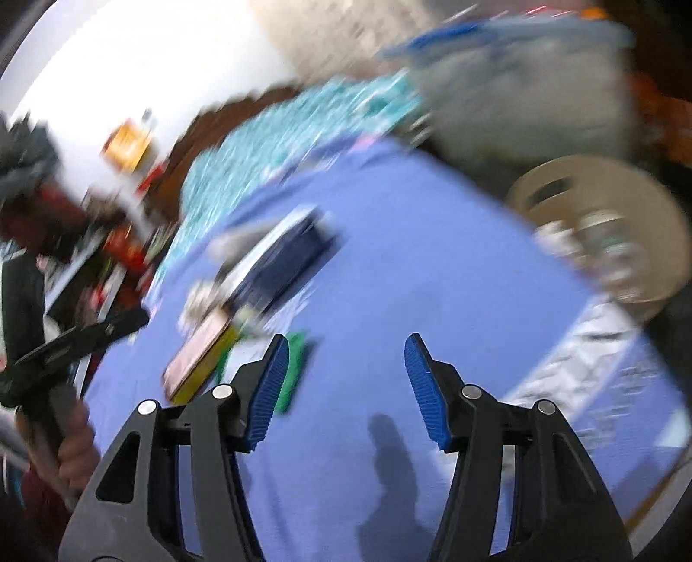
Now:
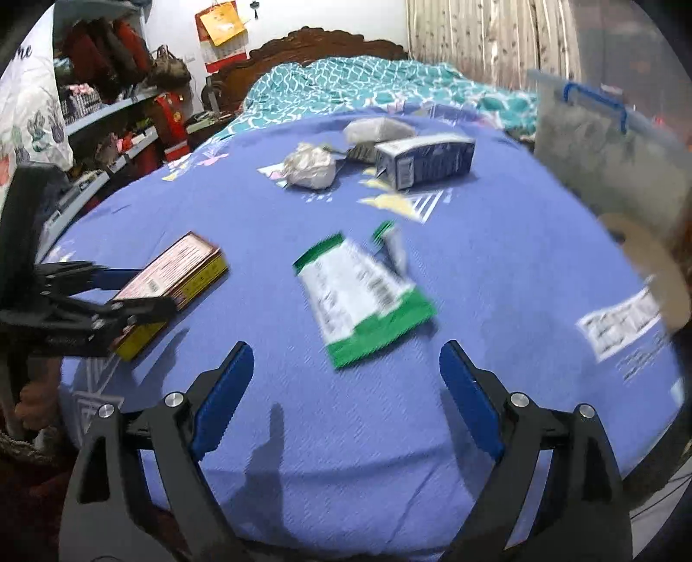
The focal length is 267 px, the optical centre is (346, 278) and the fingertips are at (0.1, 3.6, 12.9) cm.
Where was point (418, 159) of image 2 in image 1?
[261, 276]
